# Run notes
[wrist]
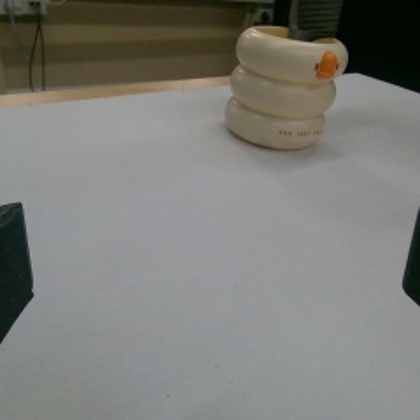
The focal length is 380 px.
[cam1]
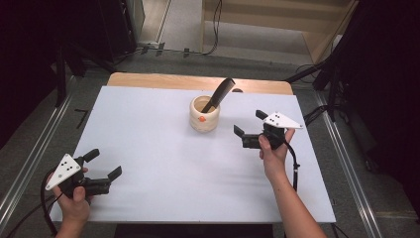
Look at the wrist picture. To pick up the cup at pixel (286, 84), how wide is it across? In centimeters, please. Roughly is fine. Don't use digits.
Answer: Ten centimetres.
